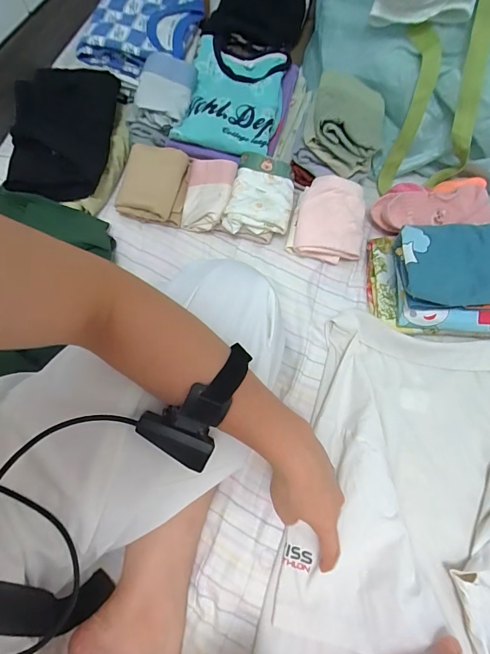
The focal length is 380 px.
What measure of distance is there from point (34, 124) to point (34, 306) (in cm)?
46.0

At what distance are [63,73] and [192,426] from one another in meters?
0.617

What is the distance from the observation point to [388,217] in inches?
20.31

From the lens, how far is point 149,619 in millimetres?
380

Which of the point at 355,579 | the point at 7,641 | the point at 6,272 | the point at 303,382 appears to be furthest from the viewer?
the point at 303,382

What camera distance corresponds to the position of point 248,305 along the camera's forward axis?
387mm

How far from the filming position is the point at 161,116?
554 millimetres

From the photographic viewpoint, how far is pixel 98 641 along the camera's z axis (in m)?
0.364

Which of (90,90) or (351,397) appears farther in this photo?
(90,90)

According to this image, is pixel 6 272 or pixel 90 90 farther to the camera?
pixel 90 90

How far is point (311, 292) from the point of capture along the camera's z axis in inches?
20.53

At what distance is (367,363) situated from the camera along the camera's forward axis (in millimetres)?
482

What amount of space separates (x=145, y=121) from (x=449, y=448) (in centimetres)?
60.5

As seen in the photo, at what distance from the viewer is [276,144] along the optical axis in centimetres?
59.7

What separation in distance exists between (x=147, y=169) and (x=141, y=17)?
0.261 m

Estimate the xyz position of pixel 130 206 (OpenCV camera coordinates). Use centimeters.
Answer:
(-16.6, -17.5, 54.9)

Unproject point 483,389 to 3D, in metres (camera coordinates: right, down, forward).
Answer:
(0.284, 0.074, 0.450)

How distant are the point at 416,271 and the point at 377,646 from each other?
38.1 centimetres

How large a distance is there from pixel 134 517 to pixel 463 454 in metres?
0.369

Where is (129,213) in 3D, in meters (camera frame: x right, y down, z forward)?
(-0.171, -0.168, 0.562)

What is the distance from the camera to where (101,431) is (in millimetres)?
357

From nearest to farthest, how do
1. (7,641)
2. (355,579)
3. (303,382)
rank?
1. (7,641)
2. (355,579)
3. (303,382)

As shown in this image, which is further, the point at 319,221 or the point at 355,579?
the point at 319,221
